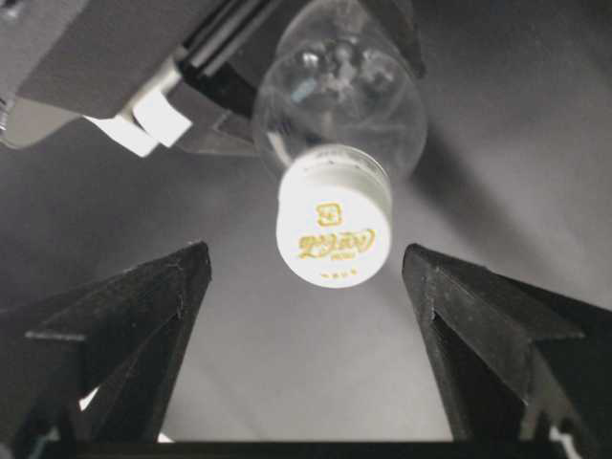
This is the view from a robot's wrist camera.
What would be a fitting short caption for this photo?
Gripper above a capped clear bottle
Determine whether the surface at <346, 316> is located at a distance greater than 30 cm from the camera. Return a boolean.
True
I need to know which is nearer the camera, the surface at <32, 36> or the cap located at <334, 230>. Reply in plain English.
The surface at <32, 36> is the nearer one.
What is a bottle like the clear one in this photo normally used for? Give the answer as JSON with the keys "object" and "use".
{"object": "bottle", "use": "holding drinks"}
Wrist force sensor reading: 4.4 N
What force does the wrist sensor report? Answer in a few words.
4.4 N
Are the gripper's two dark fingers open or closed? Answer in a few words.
Open, with a gap between them
